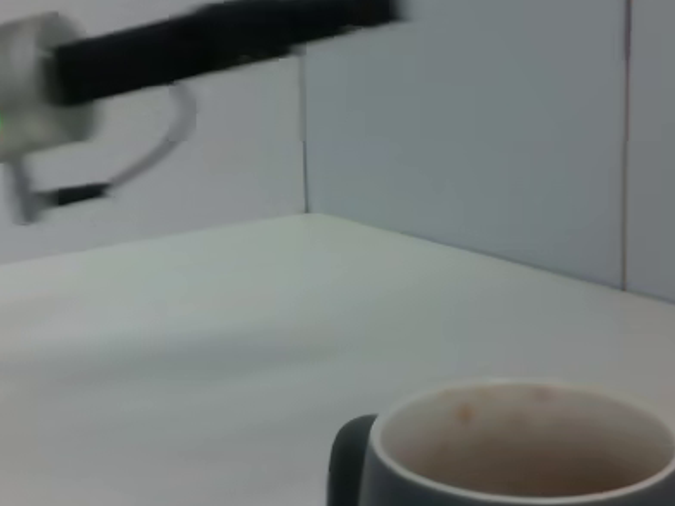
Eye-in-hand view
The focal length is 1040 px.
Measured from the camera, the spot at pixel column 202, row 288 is 778 mm away.
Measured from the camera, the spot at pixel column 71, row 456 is 492 mm away.
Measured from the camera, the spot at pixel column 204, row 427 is 520 mm away.
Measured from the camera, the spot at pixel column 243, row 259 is 866 mm away.
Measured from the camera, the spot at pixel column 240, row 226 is 994 mm away.
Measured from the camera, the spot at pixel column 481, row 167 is 821 mm away.
